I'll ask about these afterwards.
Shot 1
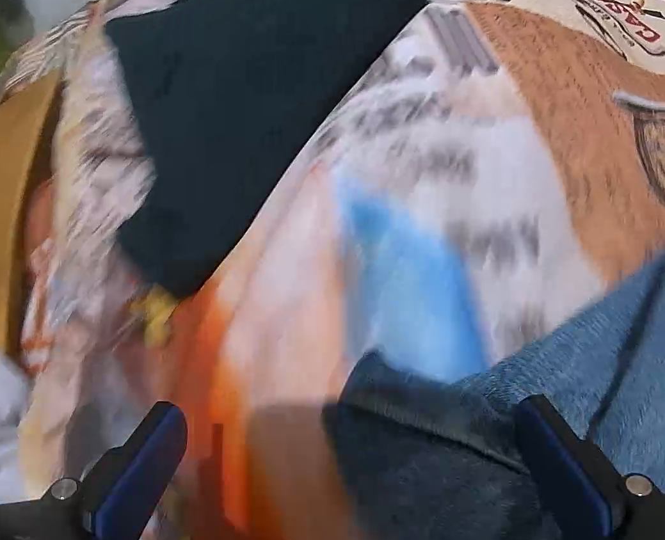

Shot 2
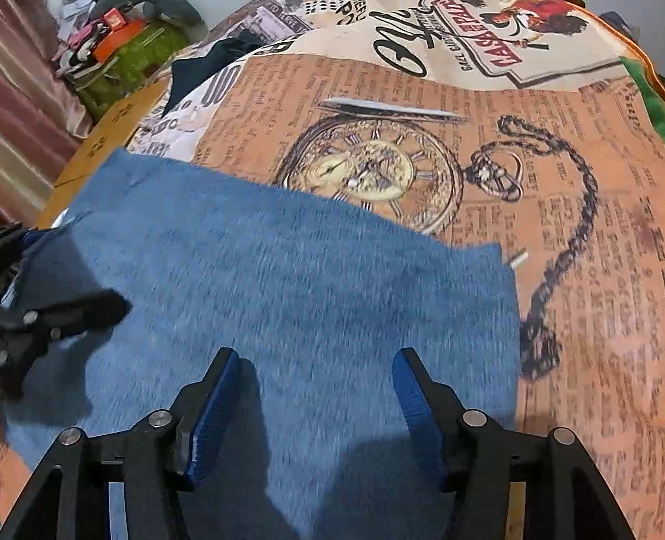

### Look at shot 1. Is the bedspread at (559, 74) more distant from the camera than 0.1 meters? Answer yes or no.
Yes.

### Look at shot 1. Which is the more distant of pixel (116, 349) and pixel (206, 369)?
Pixel (116, 349).

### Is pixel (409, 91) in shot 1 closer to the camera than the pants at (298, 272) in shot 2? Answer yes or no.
No.

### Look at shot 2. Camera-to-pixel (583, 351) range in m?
About 0.111 meters.

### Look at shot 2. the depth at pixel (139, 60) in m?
About 1.086 meters.

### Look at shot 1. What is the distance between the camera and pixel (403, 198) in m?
About 0.147 meters.

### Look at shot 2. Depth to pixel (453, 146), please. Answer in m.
About 0.225 meters.

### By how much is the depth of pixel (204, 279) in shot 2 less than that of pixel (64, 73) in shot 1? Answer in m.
0.316 meters.

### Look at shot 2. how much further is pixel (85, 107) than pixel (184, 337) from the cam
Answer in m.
About 1.160 meters.

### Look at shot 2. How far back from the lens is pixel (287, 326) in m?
About 0.124 meters.

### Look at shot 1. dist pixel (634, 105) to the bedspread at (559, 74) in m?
About 0.078 meters.

